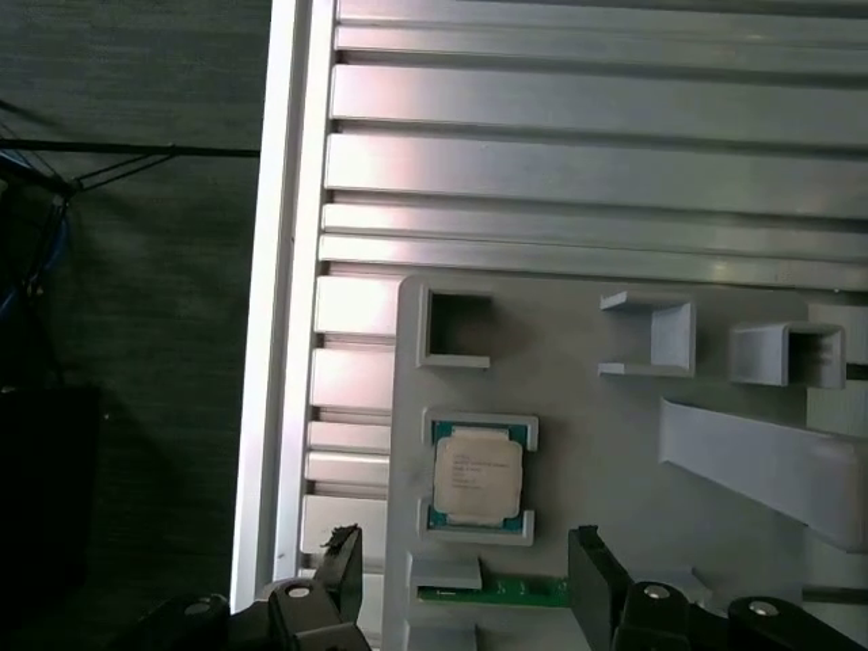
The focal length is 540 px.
Operator: What's the depth to the small grey bracket located at column 667, row 315? (in millimeters) Answer in JSON.
Robot: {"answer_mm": 263}
Operator: how far the grey holder block located at column 769, row 353 from the small grey bracket located at column 667, row 315
(in millimeters) Answer in JSON.
Robot: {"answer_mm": 48}
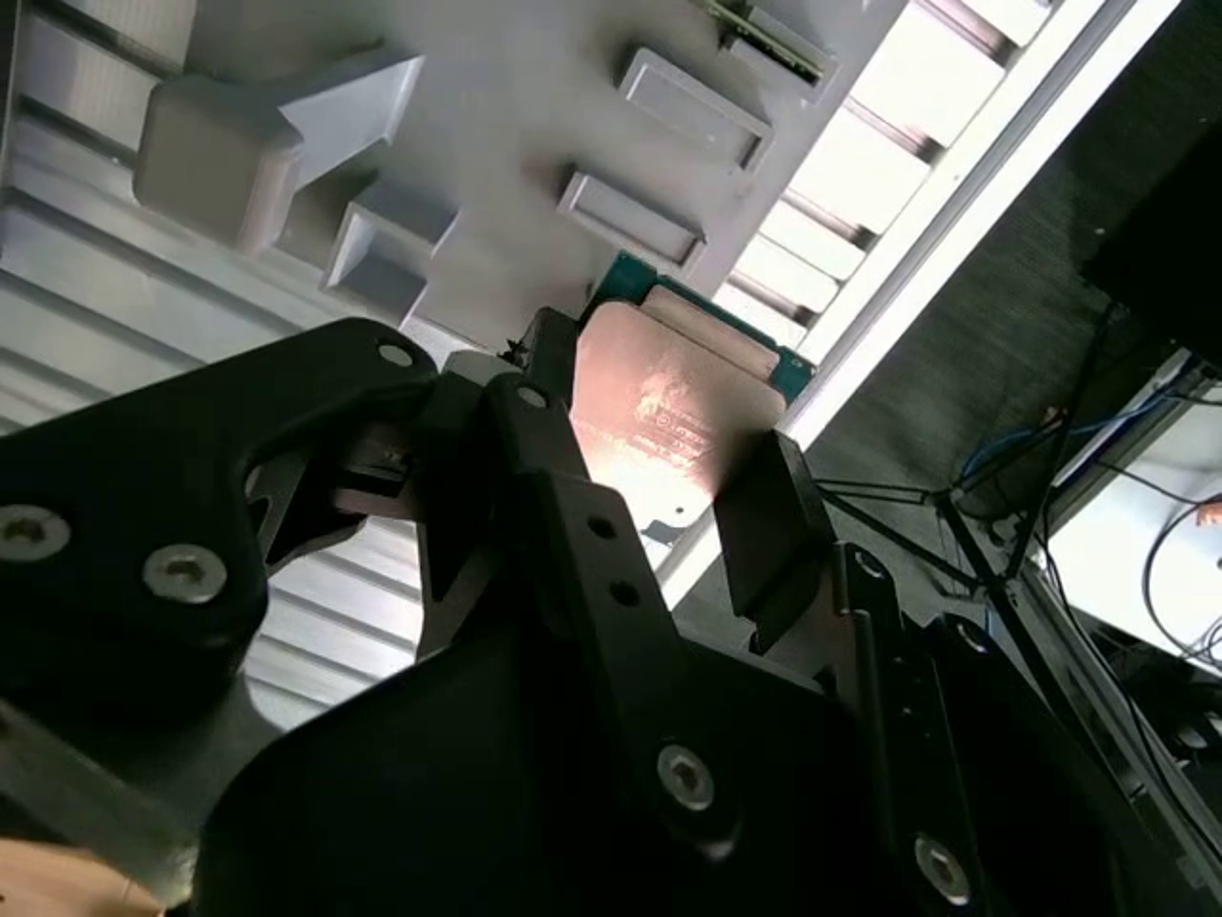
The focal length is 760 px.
Operator: What's the depth to the grey holder block located at column 697, row 113? (in millimeters) Answer in JSON.
Robot: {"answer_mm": 268}
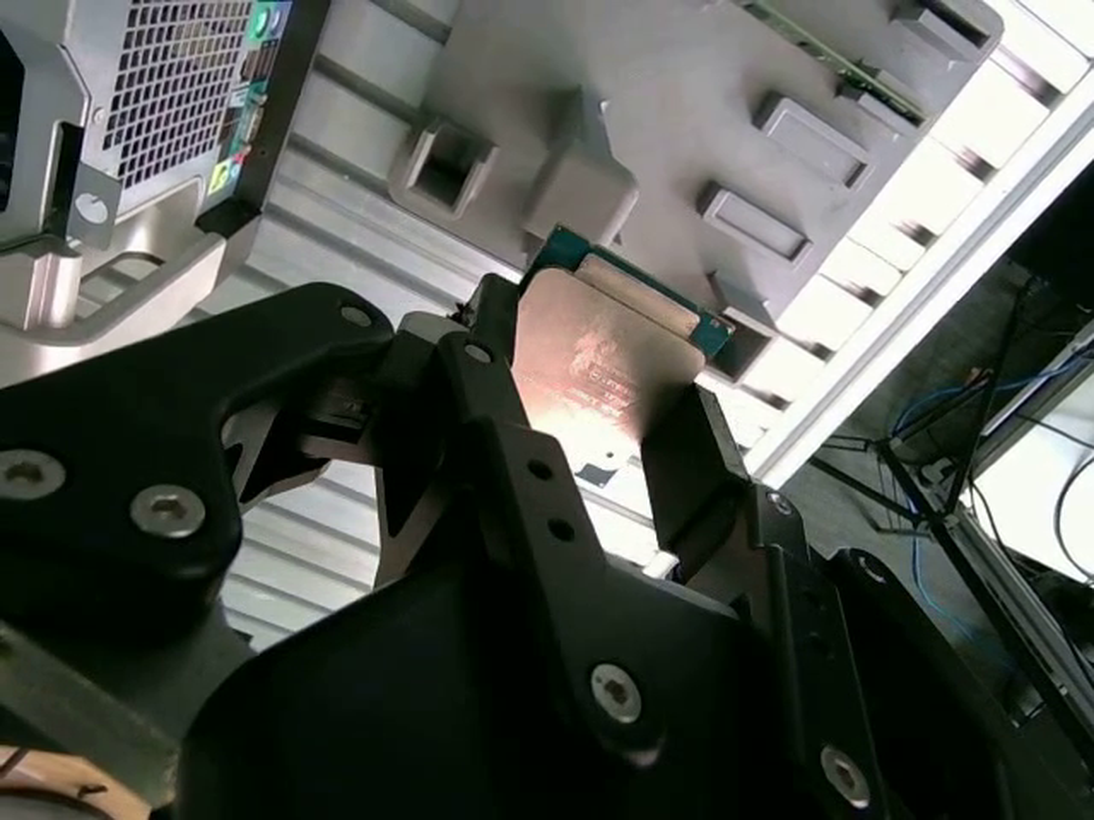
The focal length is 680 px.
Operator: What's the depth to the grey holder block located at column 829, row 152? (in millimeters) Answer in JSON.
Robot: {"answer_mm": 318}
